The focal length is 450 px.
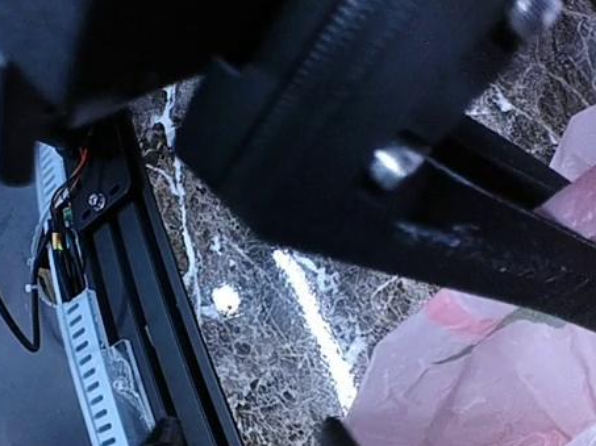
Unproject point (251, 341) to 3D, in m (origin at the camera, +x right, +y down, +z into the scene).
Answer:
(-0.025, 0.067, 0.250)

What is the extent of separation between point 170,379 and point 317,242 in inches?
9.75

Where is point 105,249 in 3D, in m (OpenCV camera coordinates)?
(-0.144, 0.021, 0.318)

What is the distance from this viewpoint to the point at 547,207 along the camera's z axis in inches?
2.77

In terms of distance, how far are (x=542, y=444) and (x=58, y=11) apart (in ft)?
0.72

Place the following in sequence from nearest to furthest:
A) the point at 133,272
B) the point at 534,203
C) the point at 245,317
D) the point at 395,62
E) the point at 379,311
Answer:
1. the point at 395,62
2. the point at 534,203
3. the point at 379,311
4. the point at 245,317
5. the point at 133,272

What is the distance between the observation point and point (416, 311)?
0.21 meters

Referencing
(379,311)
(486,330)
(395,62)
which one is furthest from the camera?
(379,311)

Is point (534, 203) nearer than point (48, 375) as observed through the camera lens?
Yes

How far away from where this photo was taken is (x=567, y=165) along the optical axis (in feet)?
0.53

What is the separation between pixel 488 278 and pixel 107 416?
0.30 metres

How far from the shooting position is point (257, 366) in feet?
0.80

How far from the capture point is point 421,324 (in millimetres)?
210

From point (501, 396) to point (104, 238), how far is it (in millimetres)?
287

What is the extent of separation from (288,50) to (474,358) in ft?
0.63

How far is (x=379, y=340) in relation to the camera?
21.9 centimetres

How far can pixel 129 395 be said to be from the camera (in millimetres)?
275

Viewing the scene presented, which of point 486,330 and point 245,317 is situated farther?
point 245,317

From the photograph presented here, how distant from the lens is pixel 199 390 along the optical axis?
256 mm

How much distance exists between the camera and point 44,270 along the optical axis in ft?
1.15

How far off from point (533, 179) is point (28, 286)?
386 millimetres

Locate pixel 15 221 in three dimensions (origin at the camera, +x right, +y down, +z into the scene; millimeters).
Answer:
(-281, 0, 388)

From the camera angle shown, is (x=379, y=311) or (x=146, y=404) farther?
(x=146, y=404)
